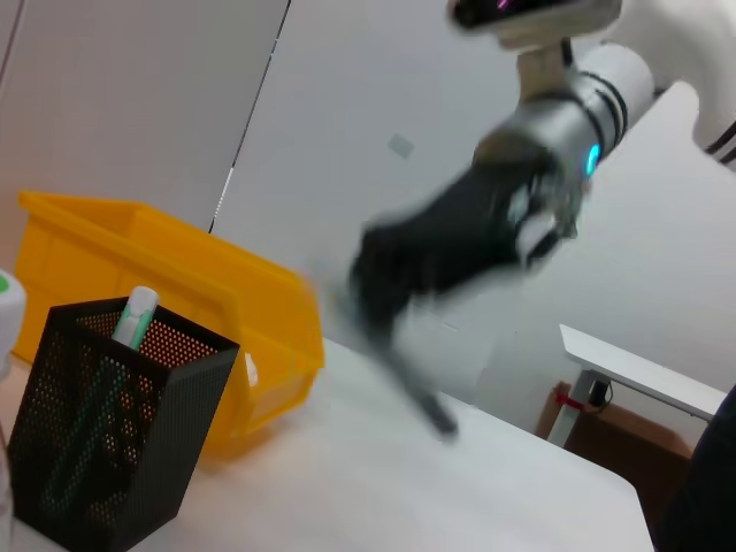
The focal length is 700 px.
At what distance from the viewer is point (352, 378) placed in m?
0.779

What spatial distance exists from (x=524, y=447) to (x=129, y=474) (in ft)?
1.757

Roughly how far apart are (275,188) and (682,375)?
2010 millimetres

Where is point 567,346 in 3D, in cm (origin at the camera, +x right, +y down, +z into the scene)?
(62.4, 20.4, 212.1)

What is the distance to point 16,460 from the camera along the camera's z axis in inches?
13.78

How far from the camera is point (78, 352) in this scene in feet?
1.105

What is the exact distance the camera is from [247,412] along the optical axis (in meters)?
0.464

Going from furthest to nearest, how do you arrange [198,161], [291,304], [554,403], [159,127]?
[554,403], [198,161], [159,127], [291,304]

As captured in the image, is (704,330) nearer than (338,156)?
No

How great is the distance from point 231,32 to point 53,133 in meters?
0.284

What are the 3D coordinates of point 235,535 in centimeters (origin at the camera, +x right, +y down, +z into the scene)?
(-7.4, 15.1, 41.5)

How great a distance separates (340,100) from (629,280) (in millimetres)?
2108

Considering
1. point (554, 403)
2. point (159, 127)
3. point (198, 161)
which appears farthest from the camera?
point (554, 403)

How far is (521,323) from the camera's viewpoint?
281.8cm

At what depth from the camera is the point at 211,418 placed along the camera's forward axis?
0.392 metres

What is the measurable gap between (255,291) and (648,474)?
7.279 feet

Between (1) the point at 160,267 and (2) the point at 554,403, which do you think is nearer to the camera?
(1) the point at 160,267

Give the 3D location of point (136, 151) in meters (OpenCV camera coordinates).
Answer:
(-0.227, -0.130, 0.716)

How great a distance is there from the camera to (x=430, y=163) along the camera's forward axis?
88.1 centimetres

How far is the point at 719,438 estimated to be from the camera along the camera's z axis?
1.211 metres

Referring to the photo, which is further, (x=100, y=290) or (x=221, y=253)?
(x=221, y=253)

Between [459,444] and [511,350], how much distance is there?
7.221 feet

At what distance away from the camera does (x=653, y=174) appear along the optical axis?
2646 mm
